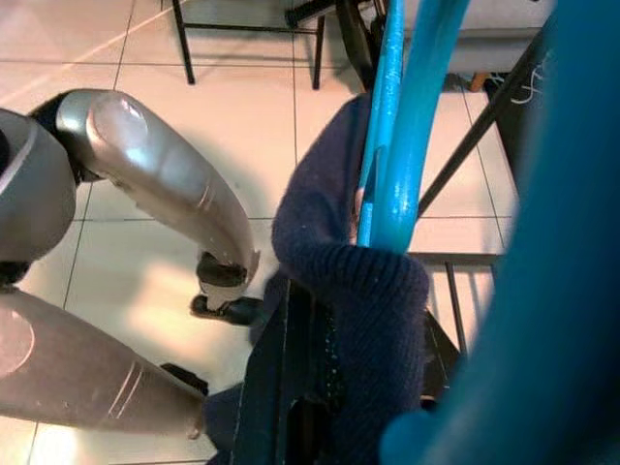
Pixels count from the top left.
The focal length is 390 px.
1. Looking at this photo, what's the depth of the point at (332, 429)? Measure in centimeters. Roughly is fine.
Its depth is about 6 cm.
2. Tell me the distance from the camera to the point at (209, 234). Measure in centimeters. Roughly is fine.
Roughly 47 cm from the viewpoint.
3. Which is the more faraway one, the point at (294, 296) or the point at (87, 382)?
It's the point at (87, 382).
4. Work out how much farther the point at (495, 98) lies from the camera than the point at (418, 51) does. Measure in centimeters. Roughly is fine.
The point at (495, 98) sits 38 cm further back.
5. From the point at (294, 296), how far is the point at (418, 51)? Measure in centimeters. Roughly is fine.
About 5 cm apart.
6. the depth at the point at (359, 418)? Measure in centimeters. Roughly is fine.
Somewhere near 6 cm.
